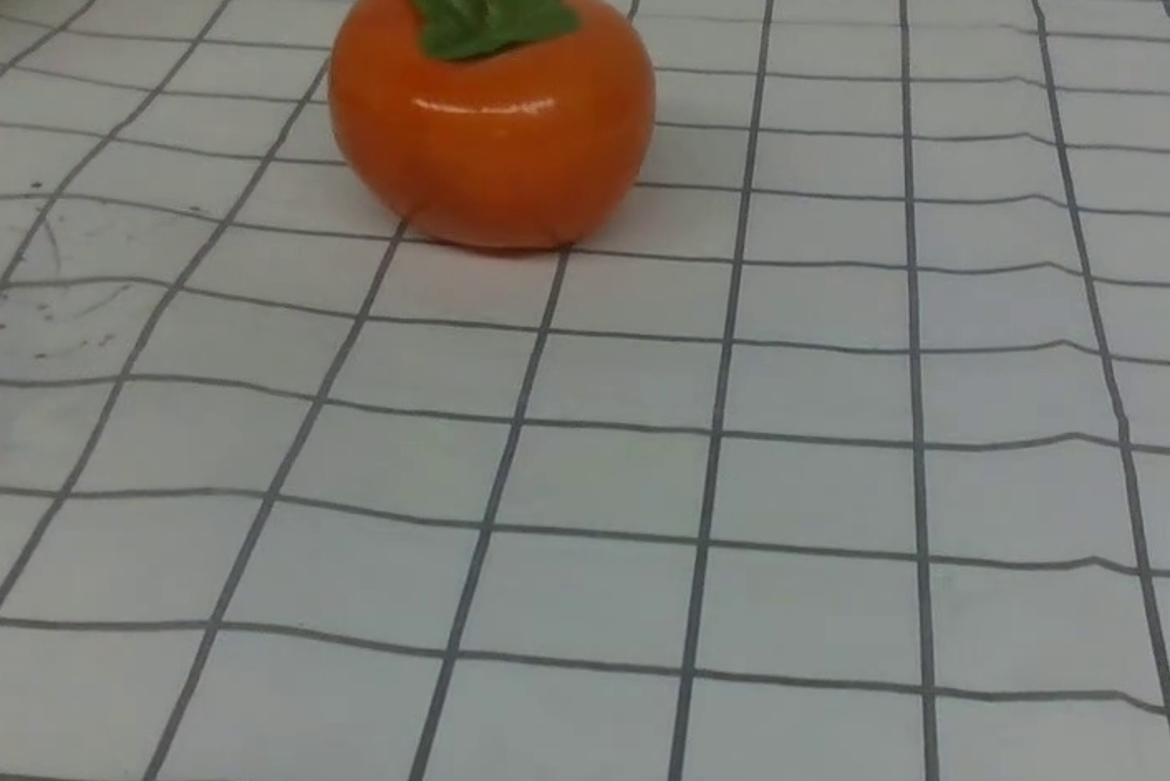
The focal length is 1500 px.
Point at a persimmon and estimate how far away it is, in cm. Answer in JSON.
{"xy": [488, 68], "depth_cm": 37.7}
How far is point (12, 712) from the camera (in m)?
0.291
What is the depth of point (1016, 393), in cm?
36.9
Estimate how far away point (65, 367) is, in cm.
37.2
